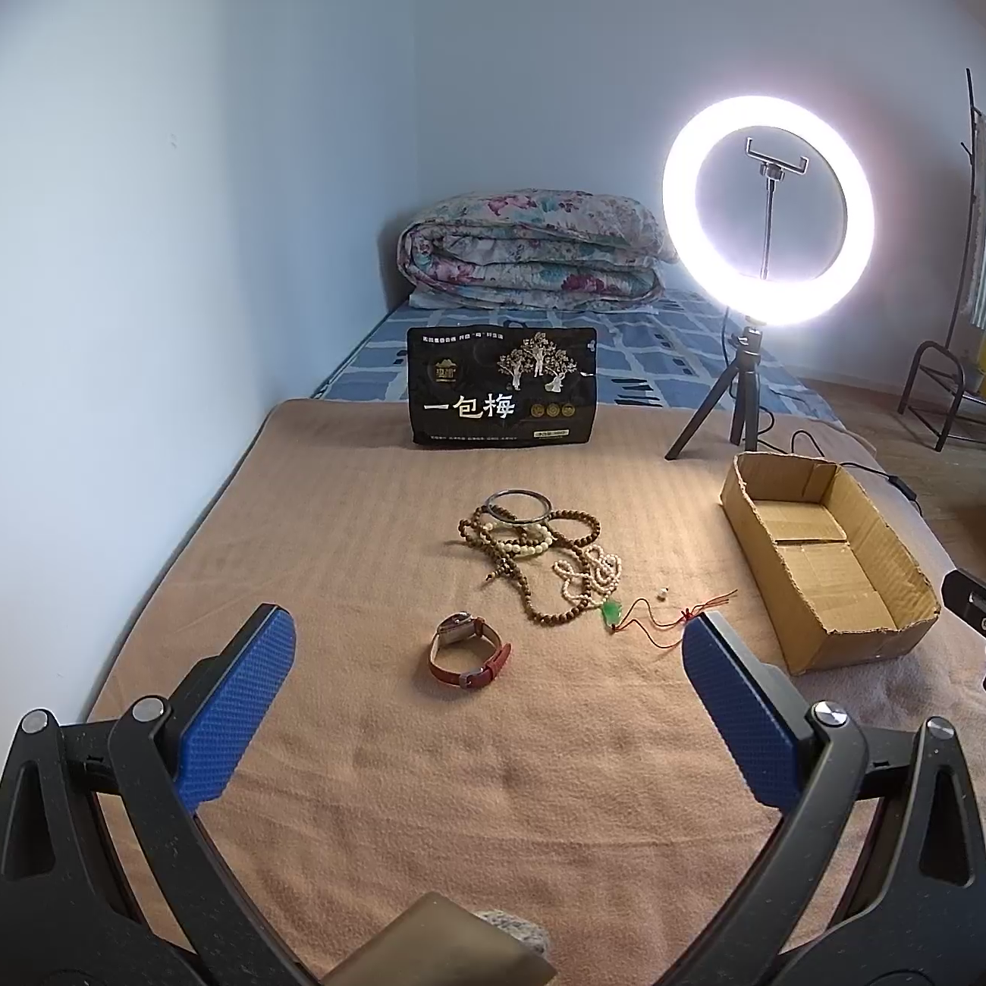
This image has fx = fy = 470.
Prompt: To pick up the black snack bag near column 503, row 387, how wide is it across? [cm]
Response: about 15.2 centimetres

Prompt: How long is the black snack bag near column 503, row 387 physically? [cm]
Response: about 23.7 centimetres

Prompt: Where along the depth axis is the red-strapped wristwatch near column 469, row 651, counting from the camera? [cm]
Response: about 35.6 centimetres

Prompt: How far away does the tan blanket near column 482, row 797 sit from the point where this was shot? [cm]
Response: about 25.8 centimetres

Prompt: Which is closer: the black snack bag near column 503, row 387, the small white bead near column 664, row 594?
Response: the small white bead

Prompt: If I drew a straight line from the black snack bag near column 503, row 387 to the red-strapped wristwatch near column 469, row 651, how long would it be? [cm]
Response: about 33.2 centimetres

